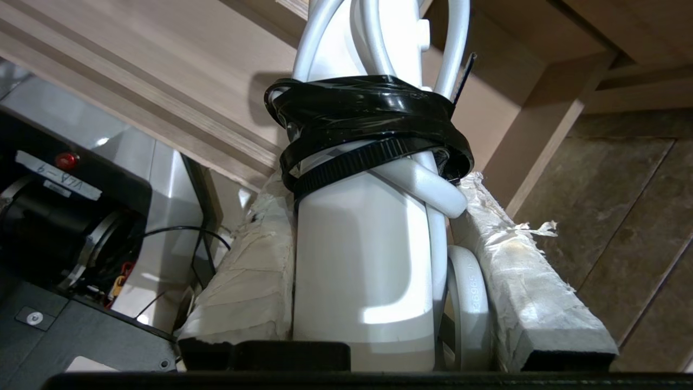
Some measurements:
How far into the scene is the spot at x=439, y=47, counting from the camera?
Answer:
532 mm or so.
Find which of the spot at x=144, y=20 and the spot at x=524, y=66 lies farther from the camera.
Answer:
The spot at x=524, y=66, it's more distant.
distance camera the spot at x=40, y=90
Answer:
Roughly 502 mm from the viewpoint.
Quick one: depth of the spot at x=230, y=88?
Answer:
Estimated at 509 mm.
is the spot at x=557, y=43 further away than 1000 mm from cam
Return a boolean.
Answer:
false
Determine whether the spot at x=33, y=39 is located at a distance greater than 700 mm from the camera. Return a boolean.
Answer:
false
